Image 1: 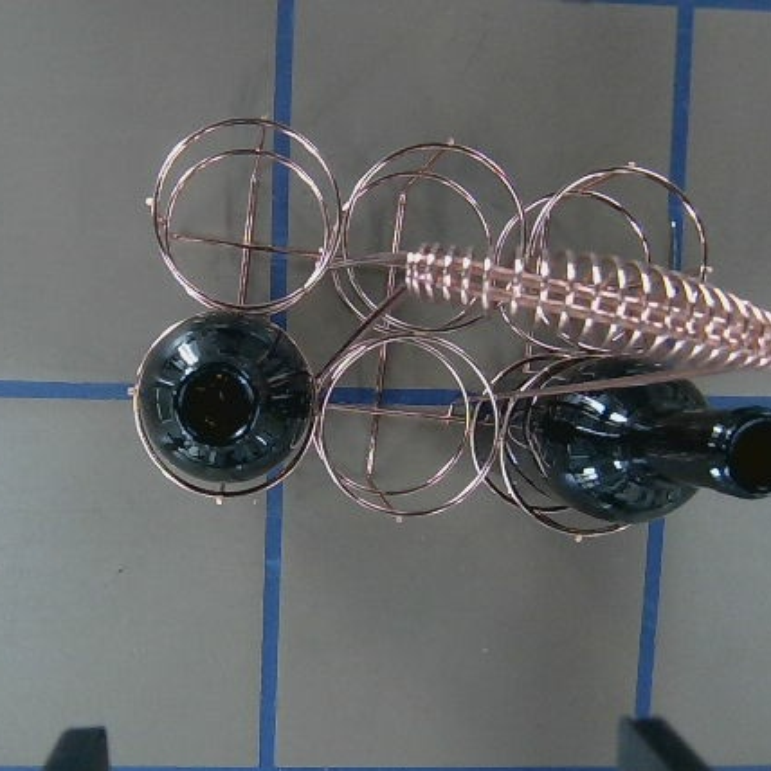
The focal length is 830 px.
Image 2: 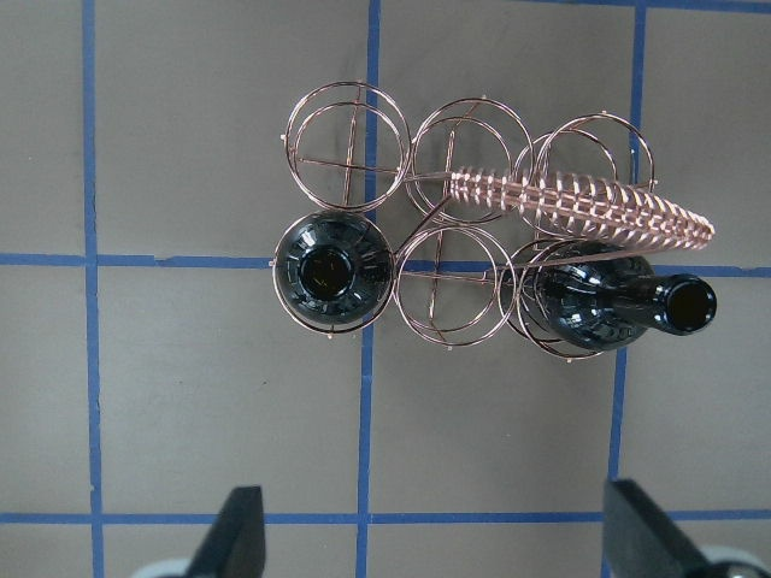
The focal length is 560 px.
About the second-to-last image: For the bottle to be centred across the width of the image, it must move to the right.
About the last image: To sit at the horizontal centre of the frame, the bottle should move left.
